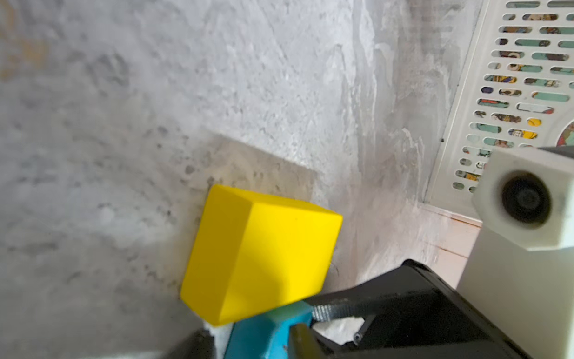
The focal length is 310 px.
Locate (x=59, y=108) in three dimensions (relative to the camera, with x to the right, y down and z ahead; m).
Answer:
(-0.037, -0.011, 0.046)

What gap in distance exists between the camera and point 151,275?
71 mm

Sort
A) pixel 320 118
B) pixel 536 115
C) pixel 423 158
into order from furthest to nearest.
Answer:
1. pixel 536 115
2. pixel 423 158
3. pixel 320 118

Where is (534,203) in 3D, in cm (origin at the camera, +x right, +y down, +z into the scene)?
(8.9, 0.8, 12.5)

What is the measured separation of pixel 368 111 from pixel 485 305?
97 millimetres

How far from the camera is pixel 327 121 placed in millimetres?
125

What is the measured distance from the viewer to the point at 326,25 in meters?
0.106

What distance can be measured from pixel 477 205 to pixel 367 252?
94 mm

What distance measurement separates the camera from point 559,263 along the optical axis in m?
0.127

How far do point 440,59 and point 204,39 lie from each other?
241mm

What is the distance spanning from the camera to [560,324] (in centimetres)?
13.2

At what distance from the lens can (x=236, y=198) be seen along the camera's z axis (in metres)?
0.076

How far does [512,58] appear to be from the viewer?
0.332 meters

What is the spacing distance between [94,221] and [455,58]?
33.1cm

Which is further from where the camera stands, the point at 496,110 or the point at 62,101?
the point at 496,110

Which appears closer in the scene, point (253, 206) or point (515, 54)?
point (253, 206)

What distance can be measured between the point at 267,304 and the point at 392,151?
0.147 metres

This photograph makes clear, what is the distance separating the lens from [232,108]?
0.259ft

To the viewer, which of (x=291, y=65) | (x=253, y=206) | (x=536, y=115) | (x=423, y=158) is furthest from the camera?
(x=536, y=115)

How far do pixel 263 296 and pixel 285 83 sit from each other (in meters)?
0.059

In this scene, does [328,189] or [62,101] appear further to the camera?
[328,189]

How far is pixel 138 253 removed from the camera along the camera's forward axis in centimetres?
6.7

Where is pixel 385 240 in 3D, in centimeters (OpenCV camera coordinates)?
(7.5, 4.3, 25.7)
